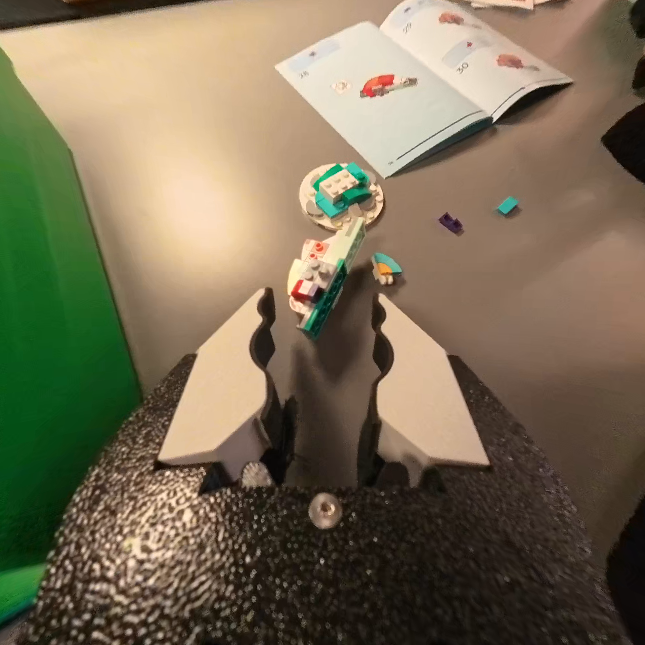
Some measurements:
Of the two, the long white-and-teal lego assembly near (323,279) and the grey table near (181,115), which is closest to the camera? long white-and-teal lego assembly
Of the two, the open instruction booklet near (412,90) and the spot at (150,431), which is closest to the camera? spot at (150,431)
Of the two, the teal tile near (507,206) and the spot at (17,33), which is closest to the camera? teal tile near (507,206)
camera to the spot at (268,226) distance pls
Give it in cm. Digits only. 19.8
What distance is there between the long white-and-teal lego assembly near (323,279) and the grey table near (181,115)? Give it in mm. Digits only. 219
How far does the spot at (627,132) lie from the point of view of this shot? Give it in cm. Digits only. 23.1
